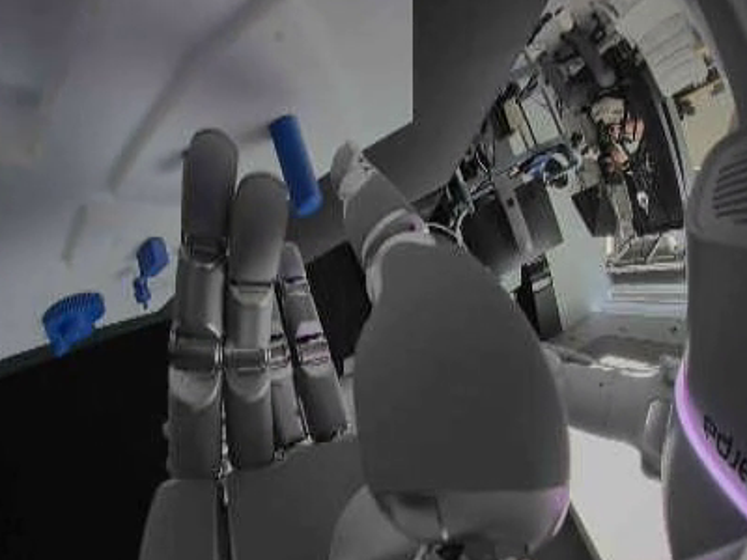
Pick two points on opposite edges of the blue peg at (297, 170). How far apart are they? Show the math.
Actual span ≈ 4.7 cm
Opposite edges: (281, 116), (310, 214)
Span in the image = √((310 − 281)² + (214 − 116)²) = 102 px
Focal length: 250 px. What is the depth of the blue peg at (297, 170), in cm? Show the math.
Distance from the camera = focal length × actual span ÷ span in the image = 250 × 4.7 ÷ 102 = 11.5 cm
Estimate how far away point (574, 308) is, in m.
2.498
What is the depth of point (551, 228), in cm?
102.0
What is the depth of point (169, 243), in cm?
16.8
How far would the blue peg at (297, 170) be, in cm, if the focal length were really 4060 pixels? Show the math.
Distance from the camera = focal length × actual span ÷ span in the image = 4060 × 4.7 ÷ 102 = 187.1 cm
